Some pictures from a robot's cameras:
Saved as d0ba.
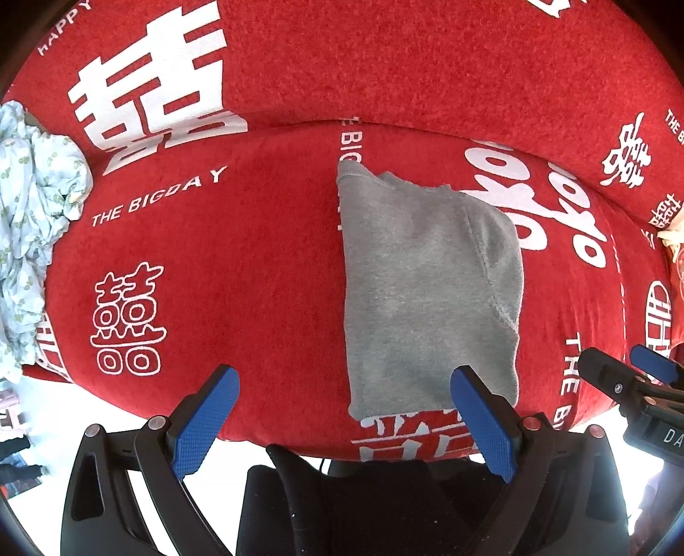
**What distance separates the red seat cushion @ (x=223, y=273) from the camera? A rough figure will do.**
About 34 cm

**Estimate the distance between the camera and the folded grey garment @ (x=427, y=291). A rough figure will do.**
About 27 cm

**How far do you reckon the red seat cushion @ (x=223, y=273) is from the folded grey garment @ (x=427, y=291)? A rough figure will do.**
About 26 cm

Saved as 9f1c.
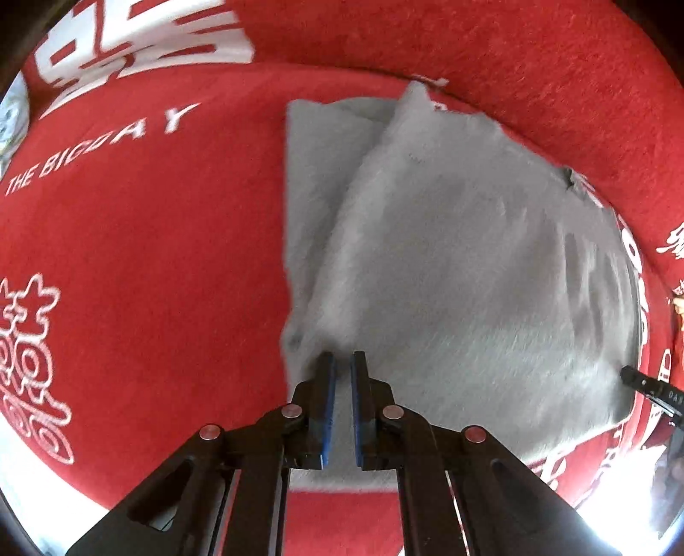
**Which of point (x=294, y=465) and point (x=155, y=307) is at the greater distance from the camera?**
Point (x=155, y=307)

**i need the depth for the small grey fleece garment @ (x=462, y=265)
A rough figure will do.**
About 15 cm

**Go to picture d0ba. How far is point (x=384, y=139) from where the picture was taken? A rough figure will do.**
About 37 cm

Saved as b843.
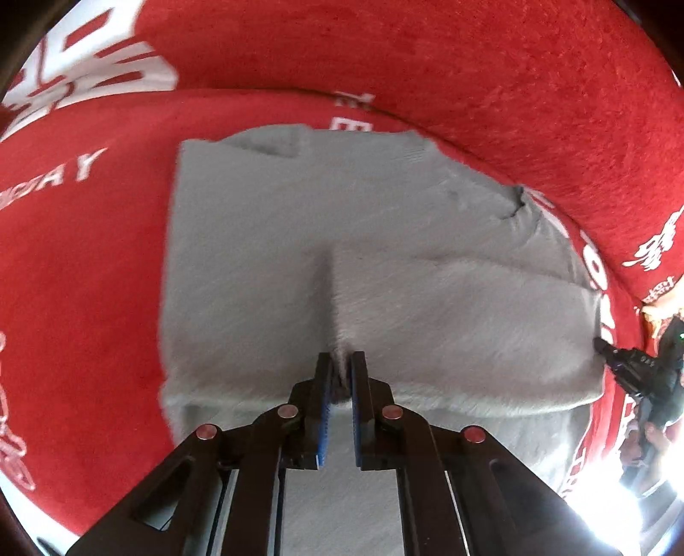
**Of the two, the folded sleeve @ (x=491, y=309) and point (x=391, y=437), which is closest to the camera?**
Point (x=391, y=437)

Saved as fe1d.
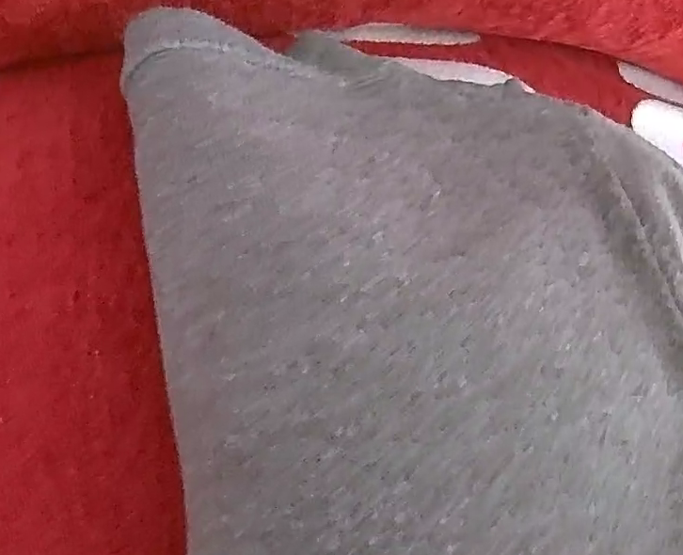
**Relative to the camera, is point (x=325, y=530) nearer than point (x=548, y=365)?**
Yes

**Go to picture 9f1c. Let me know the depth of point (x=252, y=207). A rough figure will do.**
About 15 cm

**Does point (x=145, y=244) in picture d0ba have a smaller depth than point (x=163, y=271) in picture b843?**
No

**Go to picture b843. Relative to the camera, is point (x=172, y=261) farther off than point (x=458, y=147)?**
No

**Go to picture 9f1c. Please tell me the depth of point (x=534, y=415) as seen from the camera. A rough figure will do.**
About 14 cm

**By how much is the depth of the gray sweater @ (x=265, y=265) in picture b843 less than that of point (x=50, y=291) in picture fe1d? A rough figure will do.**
3 cm

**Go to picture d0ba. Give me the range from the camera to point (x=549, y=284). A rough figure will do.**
About 32 cm

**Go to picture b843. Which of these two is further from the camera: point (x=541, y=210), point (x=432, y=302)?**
Point (x=541, y=210)

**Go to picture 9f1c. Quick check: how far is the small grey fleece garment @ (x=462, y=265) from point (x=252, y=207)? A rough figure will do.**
About 14 cm

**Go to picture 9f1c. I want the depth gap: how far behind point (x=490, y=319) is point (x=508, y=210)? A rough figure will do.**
About 2 cm

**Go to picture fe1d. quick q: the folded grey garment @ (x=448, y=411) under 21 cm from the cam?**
Yes

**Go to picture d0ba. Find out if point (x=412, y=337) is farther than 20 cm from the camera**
Yes

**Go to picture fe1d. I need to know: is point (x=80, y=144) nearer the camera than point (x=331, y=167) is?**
No

